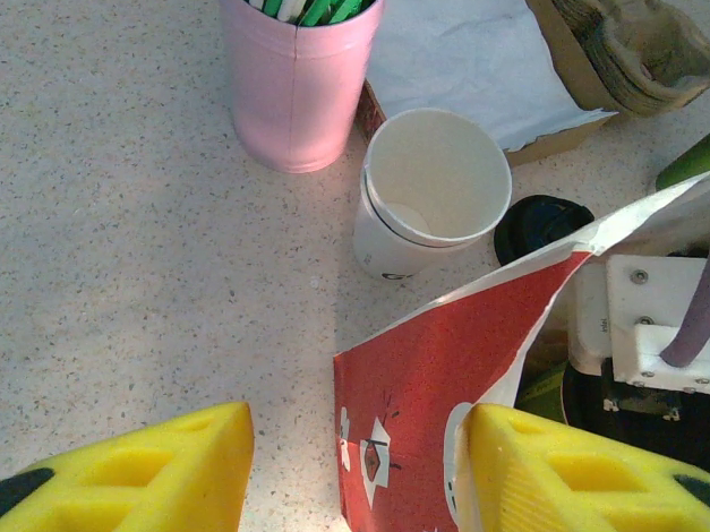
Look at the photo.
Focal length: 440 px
Say which is nearer to the lens: point (545, 446) or point (11, 464). Tell me briefly.
Answer:
Point (545, 446), it seems.
Say how far point (490, 166) is from the takeout coffee cup at (434, 191). Tell me briefly.
Answer:
That's roughly 5.9 cm.
As seen in the photo, which lies farther from the camera: the takeout coffee cup at (434, 191) or point (221, 460)? Tell me briefly.
Answer:
Farther: the takeout coffee cup at (434, 191)
Is the loose black lid at (546, 226) nearer than 16 cm to the camera or not? True or false?
Answer:
False
